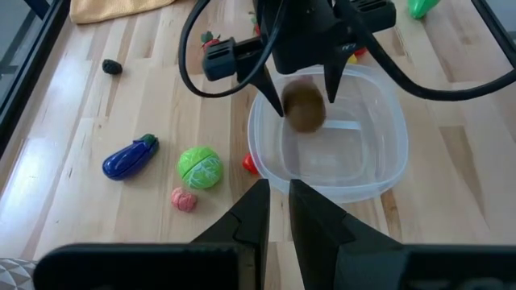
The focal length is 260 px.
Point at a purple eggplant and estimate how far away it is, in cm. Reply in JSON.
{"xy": [126, 162], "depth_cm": 31.2}
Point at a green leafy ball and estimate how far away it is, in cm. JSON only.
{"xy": [199, 164], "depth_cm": 29.2}
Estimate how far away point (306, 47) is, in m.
0.220
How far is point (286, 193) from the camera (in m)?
0.305
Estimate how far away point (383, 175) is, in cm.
30.6
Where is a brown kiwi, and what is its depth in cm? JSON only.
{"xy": [301, 97], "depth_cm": 30.1}
